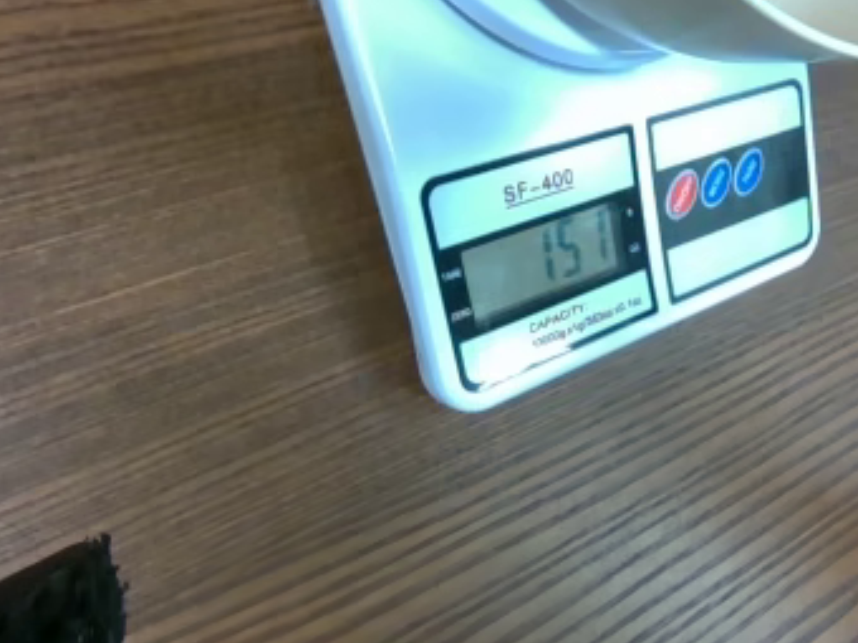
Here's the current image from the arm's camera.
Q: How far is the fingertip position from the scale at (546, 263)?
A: 5 inches
